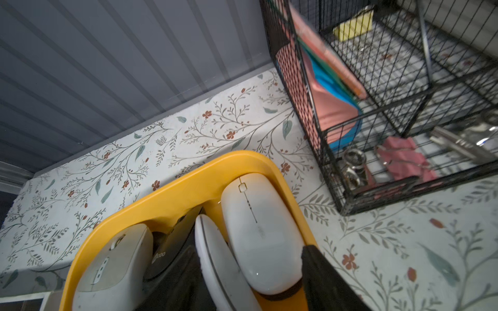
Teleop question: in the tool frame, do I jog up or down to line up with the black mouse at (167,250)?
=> down
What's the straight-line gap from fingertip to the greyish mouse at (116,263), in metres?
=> 0.157 m
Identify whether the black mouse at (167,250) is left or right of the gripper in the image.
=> left
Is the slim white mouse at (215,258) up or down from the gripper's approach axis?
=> down
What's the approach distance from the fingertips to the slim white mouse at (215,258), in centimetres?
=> 1.8 cm
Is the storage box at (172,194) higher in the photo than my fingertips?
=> yes
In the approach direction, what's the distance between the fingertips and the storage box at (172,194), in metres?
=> 0.095 m
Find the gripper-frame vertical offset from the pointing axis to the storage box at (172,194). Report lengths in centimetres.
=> 3.7 cm down
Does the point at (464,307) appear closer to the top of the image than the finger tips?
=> no
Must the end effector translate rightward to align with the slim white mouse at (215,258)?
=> no
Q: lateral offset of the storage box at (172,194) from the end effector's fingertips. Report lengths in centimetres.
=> 8.6 cm to the left
